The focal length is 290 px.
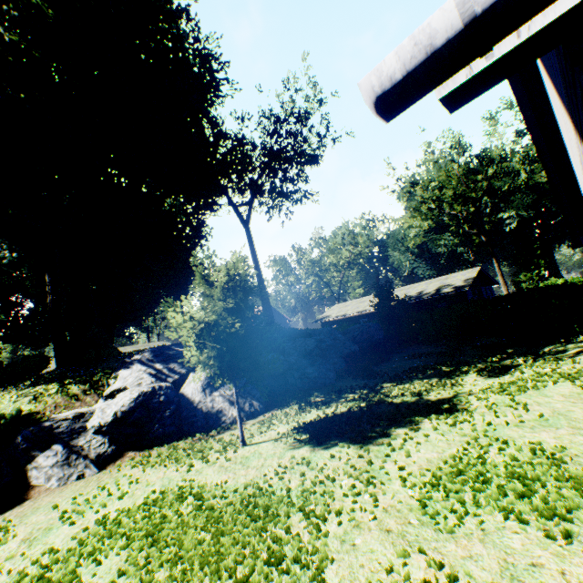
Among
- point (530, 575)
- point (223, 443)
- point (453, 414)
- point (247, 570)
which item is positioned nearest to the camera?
point (530, 575)

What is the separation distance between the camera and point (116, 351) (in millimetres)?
20969

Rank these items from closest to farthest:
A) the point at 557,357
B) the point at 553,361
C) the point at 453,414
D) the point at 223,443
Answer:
the point at 453,414, the point at 223,443, the point at 553,361, the point at 557,357

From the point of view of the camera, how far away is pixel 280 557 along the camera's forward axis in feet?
10.7

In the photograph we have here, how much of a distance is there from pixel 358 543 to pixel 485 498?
1.55 metres

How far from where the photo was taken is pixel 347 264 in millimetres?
62125

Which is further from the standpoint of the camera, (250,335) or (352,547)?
(250,335)

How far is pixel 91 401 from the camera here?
10.0m

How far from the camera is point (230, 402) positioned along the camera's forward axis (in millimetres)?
9867

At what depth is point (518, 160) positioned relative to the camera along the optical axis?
36.0 metres

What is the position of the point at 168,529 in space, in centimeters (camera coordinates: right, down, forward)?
(-178, 344, 421)

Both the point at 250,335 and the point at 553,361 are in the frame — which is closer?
the point at 250,335

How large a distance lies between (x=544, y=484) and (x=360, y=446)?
2.97m

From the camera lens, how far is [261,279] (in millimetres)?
20922

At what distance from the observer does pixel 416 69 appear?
1.12m

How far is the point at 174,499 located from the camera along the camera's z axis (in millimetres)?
5211

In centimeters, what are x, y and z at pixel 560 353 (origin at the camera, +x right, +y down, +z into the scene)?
(845, 196, 915)

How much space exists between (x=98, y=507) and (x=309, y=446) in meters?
4.18

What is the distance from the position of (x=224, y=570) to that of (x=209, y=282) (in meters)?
5.70

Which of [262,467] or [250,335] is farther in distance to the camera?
[250,335]

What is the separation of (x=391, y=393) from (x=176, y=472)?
6381 mm

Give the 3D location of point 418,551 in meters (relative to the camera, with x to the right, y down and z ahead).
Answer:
(1.31, 2.68, 3.01)

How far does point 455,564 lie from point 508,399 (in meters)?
4.81
